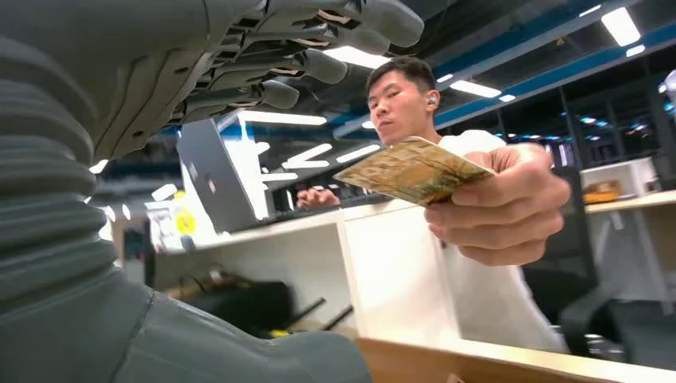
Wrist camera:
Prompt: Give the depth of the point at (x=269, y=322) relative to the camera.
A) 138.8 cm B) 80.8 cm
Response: B)

